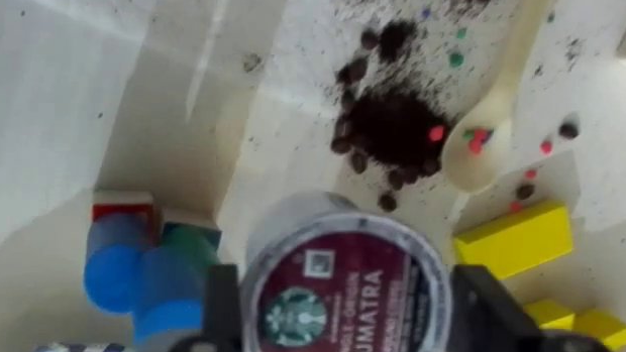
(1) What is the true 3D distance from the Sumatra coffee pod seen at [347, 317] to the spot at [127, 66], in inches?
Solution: about 9.1 inches
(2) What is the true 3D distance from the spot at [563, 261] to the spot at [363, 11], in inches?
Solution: about 7.4 inches
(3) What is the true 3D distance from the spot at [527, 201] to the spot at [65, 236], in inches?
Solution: about 10.0 inches
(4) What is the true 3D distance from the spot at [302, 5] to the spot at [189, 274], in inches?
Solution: about 6.6 inches
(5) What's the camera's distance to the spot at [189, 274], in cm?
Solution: about 26.6 centimetres
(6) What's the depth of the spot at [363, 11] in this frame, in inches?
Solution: about 15.3 inches
